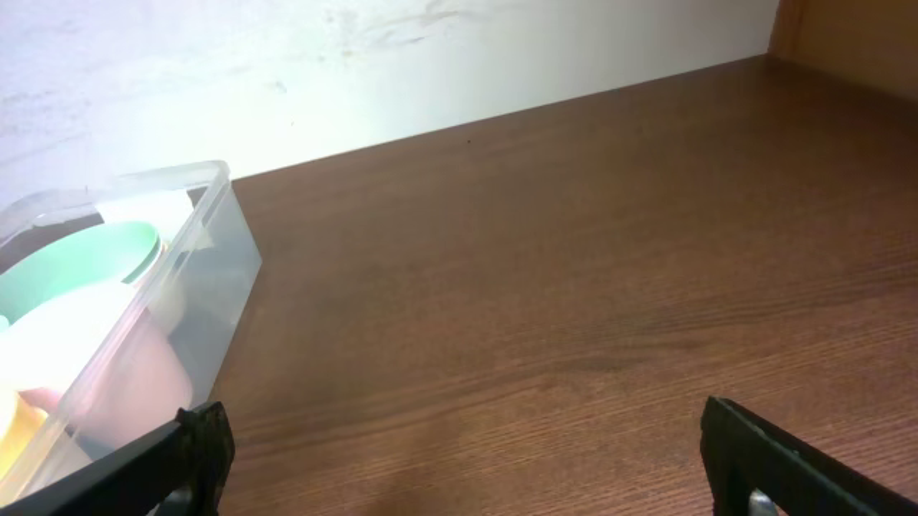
Figure out whether the container located at (167,314) lies left or right of the hand.
Answer:
left
Lateral offset direction of the green bowl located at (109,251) relative to the TCP: left or right?
Answer:
left
How far forward until the jaws are level with the green bowl? Report lengths in m.
Answer:
0.277 m
